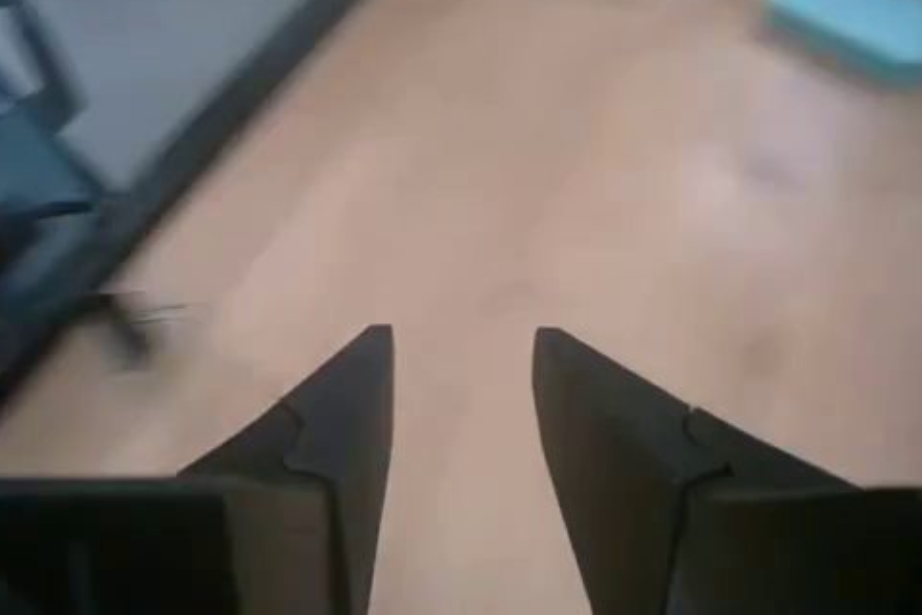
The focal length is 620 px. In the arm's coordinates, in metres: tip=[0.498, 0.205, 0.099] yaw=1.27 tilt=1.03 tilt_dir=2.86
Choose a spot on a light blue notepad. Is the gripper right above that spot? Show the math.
Light blue notepad: at (876, 22)
Spot straight below the gripper: (448, 532)
Offset right in the picture ≈ 0.220 m
Offset up in the picture ≈ 0.233 m
Picture right, in the arm's axes = (cos(yaw), sin(yaw)) = (cos(1.27), sin(1.27)) = (0.296, 0.955)
Picture up, in the arm's axes = (-sin(yaw), cos(yaw)) = (-0.955, 0.296)
Move = offset right × picture right + offset up × picture up = 0.220 × (0.296, 0.955) + 0.233 × (-0.955, 0.296) = (-0.157, 0.279) m
New position = tip + move = (0.498, 0.205) + (-0.157, 0.279) = (0.341, 0.484) m
Length of the move = √((-0.157)² + 0.279²) = 0.320 m
Lined up (within 0.02 m)? 0.320 ≥ 0.02, so no
